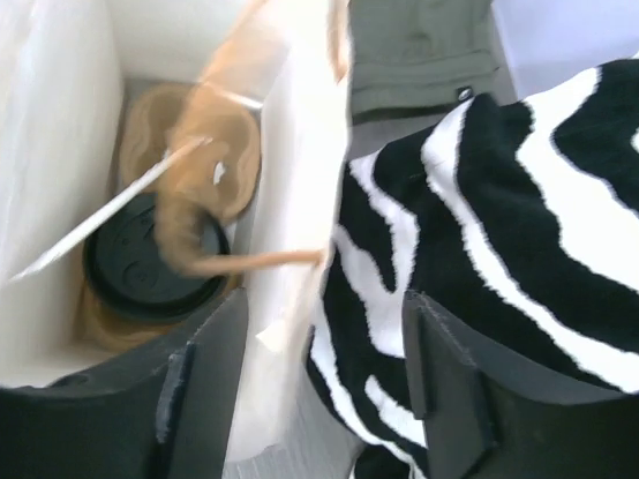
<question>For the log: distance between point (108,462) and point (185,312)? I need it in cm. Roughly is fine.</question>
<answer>Approx. 23 cm</answer>
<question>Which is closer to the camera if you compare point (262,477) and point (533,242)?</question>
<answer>Point (533,242)</answer>
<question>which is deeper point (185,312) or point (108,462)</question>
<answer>Point (185,312)</answer>
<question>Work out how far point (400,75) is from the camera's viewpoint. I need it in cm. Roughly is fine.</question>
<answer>Approx. 45 cm</answer>
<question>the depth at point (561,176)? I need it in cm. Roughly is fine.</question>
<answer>Approx. 29 cm</answer>
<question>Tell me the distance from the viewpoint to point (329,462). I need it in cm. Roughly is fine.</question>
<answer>Approx. 42 cm</answer>
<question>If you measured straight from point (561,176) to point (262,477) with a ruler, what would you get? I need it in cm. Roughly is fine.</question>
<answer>Approx. 35 cm</answer>
